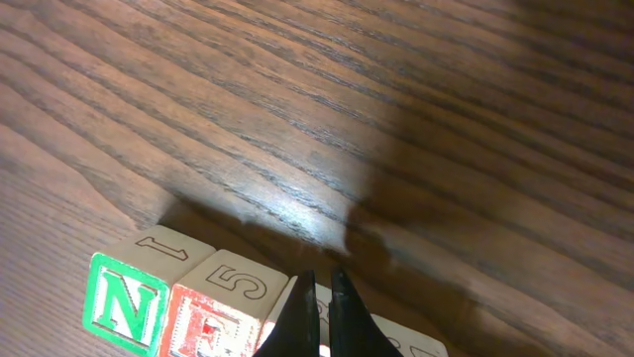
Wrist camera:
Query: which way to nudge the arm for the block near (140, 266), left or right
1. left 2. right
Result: 1
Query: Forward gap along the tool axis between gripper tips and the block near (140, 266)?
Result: 0.9 cm
